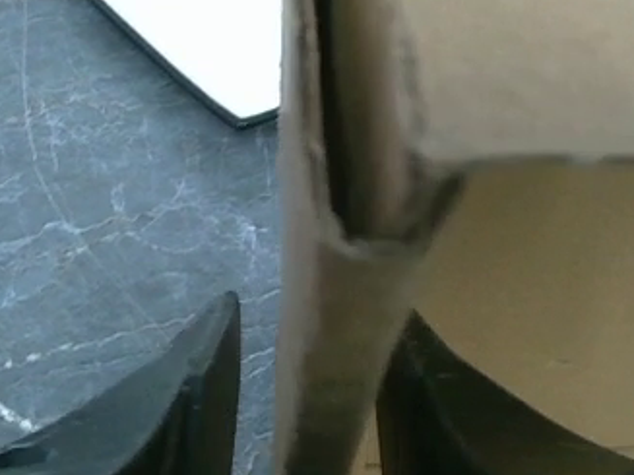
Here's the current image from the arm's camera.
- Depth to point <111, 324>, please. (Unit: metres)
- Around 0.231 m
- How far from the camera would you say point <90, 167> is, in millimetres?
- Around 260 mm
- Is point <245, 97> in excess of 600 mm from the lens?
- No
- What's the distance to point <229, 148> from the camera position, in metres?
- Around 0.268 m
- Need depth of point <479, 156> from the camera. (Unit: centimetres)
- Around 7.2 cm
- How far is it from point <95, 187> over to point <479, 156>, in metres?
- Around 0.205 m
